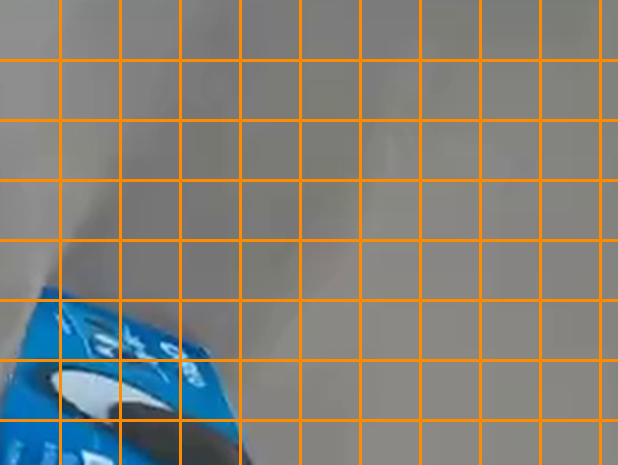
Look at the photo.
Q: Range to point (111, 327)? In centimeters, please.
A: Its depth is about 28.5 cm.
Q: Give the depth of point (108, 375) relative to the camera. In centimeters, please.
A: Around 22.9 cm.
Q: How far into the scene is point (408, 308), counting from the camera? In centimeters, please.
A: Approximately 33.2 cm.
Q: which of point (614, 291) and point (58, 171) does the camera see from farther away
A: That's point (614, 291).
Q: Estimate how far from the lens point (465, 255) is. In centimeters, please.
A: Approximately 33.5 cm.
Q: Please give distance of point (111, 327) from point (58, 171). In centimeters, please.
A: Just about 5.6 cm.
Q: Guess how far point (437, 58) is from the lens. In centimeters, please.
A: I'd say 32.6 cm.
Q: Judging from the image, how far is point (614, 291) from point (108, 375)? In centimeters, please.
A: Close to 19.7 cm.
